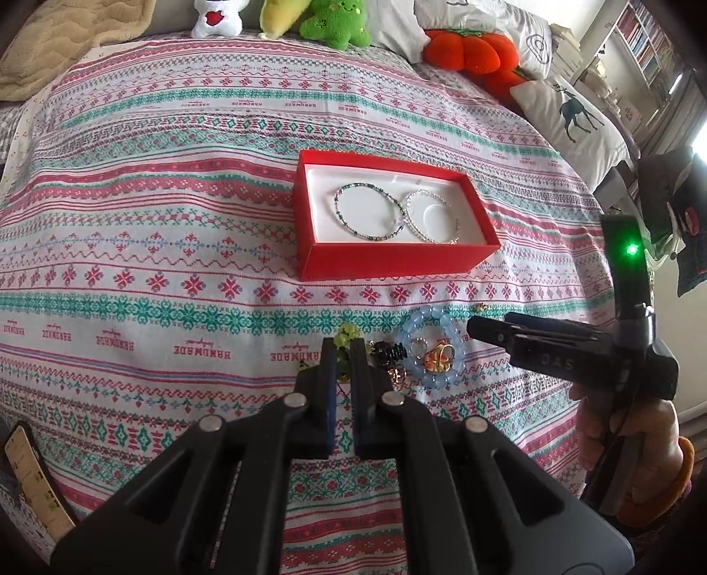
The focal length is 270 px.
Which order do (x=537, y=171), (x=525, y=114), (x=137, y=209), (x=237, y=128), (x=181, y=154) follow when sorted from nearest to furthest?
1. (x=137, y=209)
2. (x=181, y=154)
3. (x=237, y=128)
4. (x=537, y=171)
5. (x=525, y=114)

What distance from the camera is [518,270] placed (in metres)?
0.301

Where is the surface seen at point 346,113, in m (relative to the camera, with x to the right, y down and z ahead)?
(0.006, -0.219, 0.314)

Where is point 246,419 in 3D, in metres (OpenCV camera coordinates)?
(-0.030, 0.044, 0.073)

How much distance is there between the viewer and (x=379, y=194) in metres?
0.232

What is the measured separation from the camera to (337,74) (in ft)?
1.074

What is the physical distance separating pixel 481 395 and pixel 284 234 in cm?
22.8

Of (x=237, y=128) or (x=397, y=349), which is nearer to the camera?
(x=397, y=349)

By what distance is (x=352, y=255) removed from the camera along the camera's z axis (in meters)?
0.192

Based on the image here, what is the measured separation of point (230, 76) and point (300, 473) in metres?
0.457

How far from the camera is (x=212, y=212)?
8.17 inches

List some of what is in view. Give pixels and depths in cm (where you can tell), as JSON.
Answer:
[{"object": "dark green bead bracelet", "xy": [366, 212]}, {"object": "phone", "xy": [35, 481]}, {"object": "light blue bead bracelet", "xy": [435, 349]}, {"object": "clear crystal bracelet", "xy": [431, 216]}, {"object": "patterned bedspread", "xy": [176, 185], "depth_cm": 20.0}]

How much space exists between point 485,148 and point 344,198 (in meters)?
0.350

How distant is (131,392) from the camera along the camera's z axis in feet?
0.438

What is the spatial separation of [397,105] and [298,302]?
13.59 inches

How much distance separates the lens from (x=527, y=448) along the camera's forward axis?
0.628 ft

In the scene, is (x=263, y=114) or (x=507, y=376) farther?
(x=263, y=114)

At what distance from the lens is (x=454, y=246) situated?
207mm
